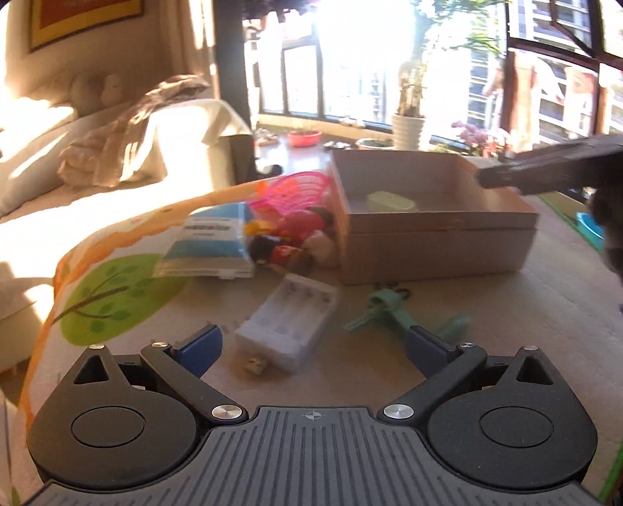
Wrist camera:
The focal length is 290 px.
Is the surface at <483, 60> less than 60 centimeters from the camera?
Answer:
no
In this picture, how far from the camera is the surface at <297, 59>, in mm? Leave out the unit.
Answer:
2964
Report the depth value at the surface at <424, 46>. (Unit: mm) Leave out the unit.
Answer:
1546
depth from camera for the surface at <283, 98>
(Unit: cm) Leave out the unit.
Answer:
345.8
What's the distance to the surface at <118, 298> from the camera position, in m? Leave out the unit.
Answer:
0.242
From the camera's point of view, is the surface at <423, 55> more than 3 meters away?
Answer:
no
